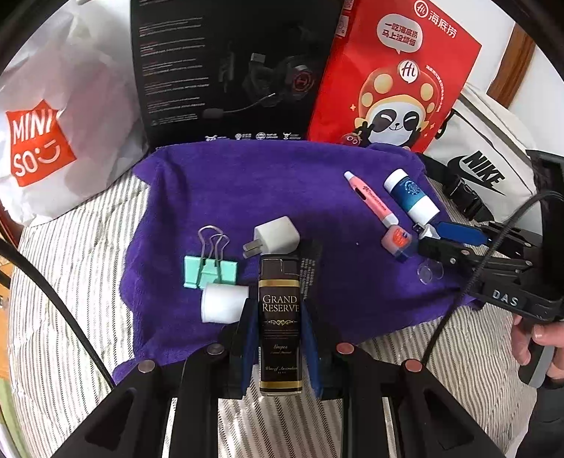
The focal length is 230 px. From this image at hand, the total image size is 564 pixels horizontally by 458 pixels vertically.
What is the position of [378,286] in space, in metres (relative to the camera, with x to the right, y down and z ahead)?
(0.092, 0.054, 0.199)

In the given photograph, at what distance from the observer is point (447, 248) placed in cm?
15.1

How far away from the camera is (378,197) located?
269mm

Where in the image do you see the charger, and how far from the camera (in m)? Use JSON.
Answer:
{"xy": [276, 236], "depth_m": 0.179}

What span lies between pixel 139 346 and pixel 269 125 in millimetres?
267

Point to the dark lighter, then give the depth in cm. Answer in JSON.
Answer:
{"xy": [281, 323], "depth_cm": 11.0}

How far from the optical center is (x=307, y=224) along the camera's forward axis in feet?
0.737

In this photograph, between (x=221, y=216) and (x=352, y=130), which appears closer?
(x=221, y=216)

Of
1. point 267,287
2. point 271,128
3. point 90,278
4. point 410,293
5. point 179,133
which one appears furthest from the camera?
point 271,128

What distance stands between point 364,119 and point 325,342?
0.911 ft

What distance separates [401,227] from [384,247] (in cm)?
5.1

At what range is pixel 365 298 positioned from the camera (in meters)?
0.190

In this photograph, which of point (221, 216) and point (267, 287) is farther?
point (221, 216)

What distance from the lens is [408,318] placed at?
0.579 feet

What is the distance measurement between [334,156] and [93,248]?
0.292 m

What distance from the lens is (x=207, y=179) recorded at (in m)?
0.229

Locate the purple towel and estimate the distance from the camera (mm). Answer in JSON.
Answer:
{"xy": [245, 182], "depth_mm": 241}

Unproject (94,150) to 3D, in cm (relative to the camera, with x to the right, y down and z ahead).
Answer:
(-18.8, -8.5, 16.2)

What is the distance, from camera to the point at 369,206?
25.1 cm

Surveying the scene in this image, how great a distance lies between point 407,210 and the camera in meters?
0.250
